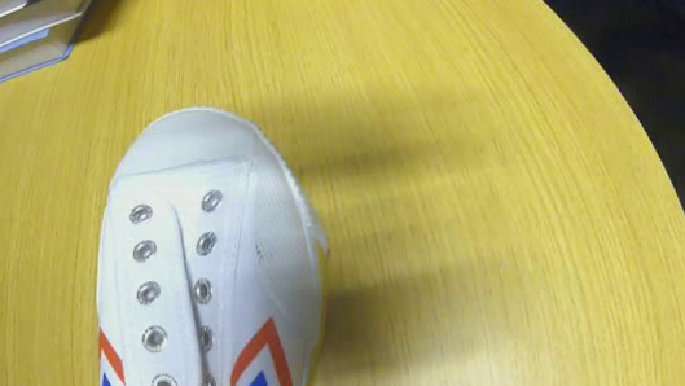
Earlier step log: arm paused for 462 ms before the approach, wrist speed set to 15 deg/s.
what is distance of the surface at (223, 40) to the camera
(in mm) Answer in JSON.
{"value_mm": 268}

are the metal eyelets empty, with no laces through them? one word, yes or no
Yes

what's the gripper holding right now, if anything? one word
Nothing

Report the depth difference of the surface at (70, 61) with respect to the surface at (495, 382). (in mm) Answer in JSON.
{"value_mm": 131}

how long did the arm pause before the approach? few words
462 ms

what is distance of the shoe at (213, 280) to the camera
(in mm) Answer in JSON.
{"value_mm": 133}

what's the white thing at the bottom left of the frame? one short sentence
It's a white canvas shoe with red and blue markings.

how far away is the shoe at (213, 280) from the surface at (70, 61)
(in mm) Answer in JSON.
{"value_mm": 278}

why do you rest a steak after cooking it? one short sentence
Resting lets the juices settle so less runs out when you cut it.

